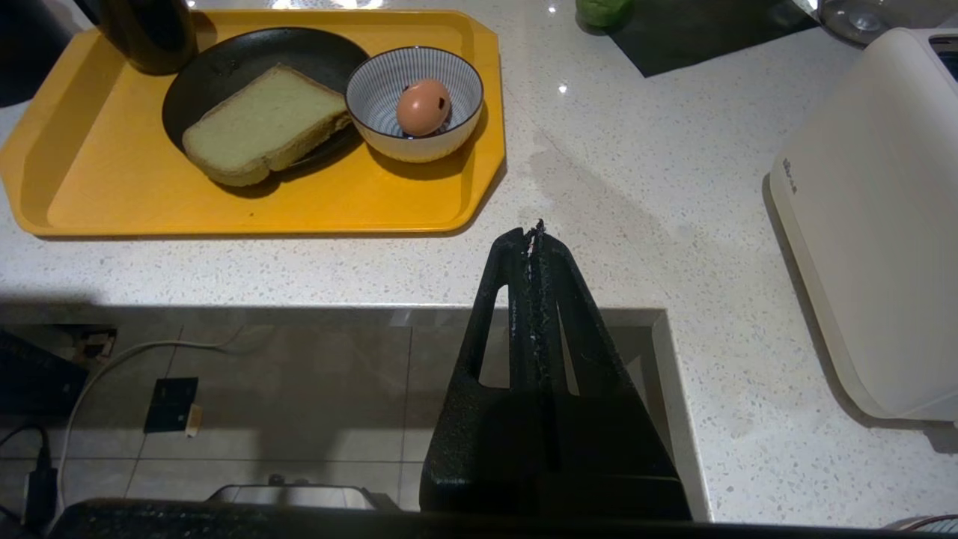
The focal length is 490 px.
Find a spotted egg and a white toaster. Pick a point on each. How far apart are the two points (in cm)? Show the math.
Spotted egg: at (423, 106), depth ≈ 41.3 cm
White toaster: at (876, 217), depth ≈ 31.0 cm
Offset in the image plane ≈ 32.2 cm
Depth offset = 41.3 - 31.0 = 10.3 cm
Distance = √(offset in the image plane² + depth offset²) = √(32.2² + 10.3²) = 33.8 cm
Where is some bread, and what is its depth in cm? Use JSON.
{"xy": [262, 123], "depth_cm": 42.6}
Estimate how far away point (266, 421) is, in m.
1.166
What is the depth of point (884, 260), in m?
0.302
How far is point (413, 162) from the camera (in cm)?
40.9
